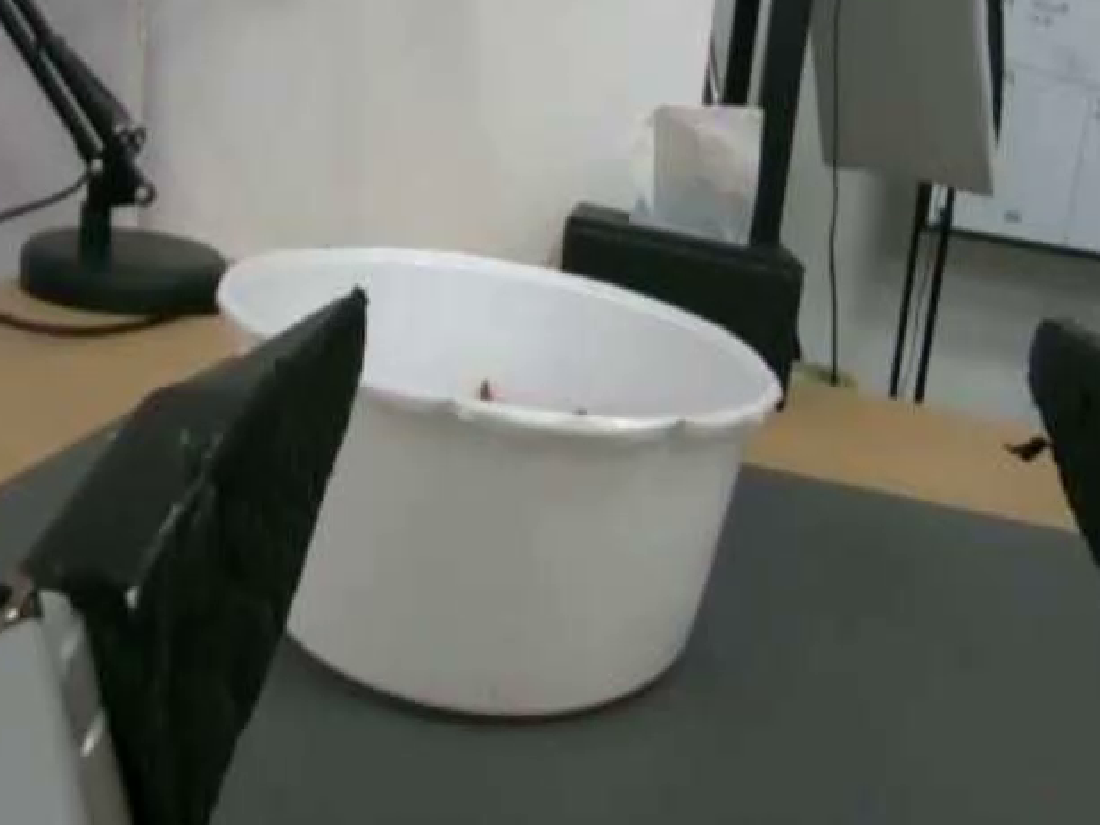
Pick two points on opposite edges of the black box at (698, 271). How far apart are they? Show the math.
Real size ≈ 20.4 cm
Edge pixels: (576, 206), (795, 323)
Size in pixels = √((795 − 576)² + (323 − 206)²) = 248 px
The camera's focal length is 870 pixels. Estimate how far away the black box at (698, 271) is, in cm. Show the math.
Depth = focal length × real size ÷ size in pixels = 870 × 20.4 ÷ 248 = 71.6 cm
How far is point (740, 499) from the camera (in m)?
0.53
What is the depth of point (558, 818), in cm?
27.5
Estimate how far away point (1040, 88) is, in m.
2.74
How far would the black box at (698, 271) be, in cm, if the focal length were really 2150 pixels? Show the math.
Depth = focal length × real size ÷ size in pixels = 2150 × 20.4 ÷ 248 = 176.9 cm
